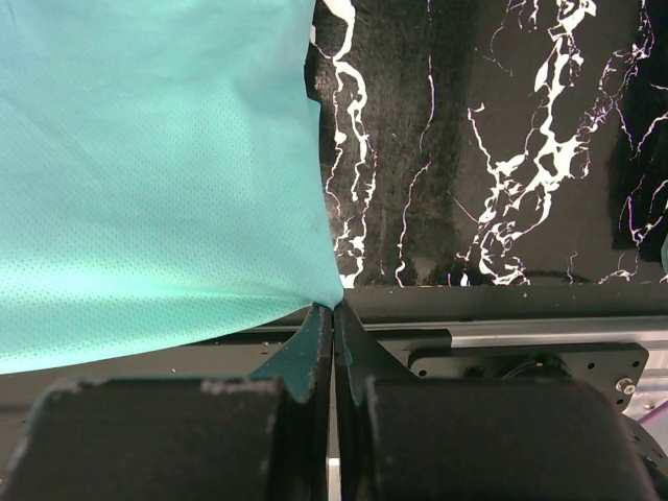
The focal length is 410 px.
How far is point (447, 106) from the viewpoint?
244 millimetres

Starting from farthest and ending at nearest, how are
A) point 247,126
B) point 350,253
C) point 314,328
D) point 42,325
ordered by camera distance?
point 350,253 → point 247,126 → point 42,325 → point 314,328

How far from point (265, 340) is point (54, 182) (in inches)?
6.49

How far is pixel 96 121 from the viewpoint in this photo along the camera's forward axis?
0.210m

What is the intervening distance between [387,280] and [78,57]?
8.75 inches

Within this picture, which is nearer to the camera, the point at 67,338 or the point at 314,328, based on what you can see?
the point at 314,328

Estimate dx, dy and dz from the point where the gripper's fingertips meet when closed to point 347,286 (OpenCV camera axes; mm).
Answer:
(8, 3, 137)

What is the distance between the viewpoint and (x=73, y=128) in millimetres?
207

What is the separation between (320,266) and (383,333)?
159 mm

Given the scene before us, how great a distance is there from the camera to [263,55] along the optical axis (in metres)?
0.216

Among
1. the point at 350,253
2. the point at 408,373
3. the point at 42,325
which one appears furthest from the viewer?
the point at 350,253

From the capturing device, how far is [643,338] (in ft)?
1.088

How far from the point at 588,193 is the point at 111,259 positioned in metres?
0.290

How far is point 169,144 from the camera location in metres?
0.207

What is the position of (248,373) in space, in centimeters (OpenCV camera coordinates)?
(-1.8, 2.4, 8.2)

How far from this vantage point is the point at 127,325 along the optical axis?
16.5cm

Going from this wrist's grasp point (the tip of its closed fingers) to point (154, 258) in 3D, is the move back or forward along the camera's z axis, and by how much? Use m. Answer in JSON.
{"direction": "forward", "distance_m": 0.021}

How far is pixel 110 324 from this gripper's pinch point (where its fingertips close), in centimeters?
9.3

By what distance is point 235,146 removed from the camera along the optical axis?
0.672 feet

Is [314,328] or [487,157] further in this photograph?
[487,157]

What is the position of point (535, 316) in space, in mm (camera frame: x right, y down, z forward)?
(154, 48, 316)

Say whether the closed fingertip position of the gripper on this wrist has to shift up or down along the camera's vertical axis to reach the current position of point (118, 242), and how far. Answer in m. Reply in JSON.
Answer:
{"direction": "up", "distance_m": 0.025}

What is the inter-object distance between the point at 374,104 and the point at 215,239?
0.126 meters

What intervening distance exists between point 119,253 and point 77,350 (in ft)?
0.136

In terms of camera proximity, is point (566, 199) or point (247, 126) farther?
point (566, 199)

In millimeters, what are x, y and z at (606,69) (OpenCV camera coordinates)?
(163, -112, 245)

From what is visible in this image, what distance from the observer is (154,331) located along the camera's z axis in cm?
16.4
